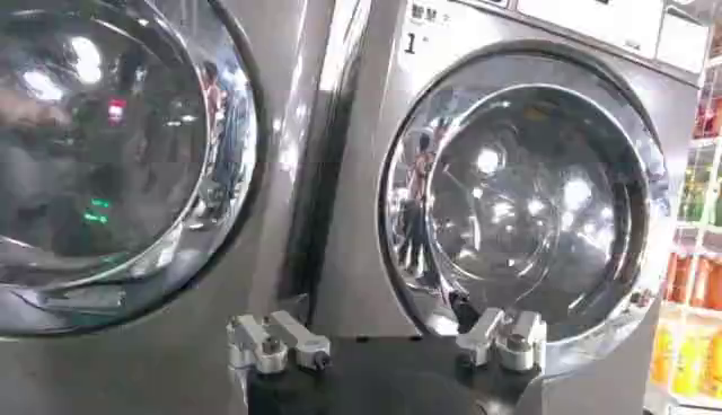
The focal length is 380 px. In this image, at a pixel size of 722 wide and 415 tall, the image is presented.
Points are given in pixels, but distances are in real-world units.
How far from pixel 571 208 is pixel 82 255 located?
91.1cm

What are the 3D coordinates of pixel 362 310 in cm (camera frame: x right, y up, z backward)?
(-0.5, -16.5, -64.4)

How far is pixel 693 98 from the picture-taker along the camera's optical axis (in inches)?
32.92

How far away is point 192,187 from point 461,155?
0.496 metres

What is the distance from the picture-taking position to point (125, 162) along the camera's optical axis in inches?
22.76

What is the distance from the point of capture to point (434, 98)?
0.652 meters

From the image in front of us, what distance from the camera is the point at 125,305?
1.762 ft

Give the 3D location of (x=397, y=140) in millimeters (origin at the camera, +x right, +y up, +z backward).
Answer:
(55, 127, -641)

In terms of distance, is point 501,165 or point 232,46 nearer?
point 232,46

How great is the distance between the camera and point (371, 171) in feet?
2.084

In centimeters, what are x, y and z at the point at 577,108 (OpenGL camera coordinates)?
(42.2, 21.1, -73.9)

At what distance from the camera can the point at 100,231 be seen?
22.76 inches

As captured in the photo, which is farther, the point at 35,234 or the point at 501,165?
the point at 501,165

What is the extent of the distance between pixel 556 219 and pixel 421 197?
342mm

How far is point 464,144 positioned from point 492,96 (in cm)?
10.4

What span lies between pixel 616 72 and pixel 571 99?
0.130 metres

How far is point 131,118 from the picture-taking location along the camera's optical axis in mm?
575

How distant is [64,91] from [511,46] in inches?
29.11

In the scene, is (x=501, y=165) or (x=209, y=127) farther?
(x=501, y=165)

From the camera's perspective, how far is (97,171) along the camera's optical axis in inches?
22.47

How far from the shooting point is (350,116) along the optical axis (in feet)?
2.084
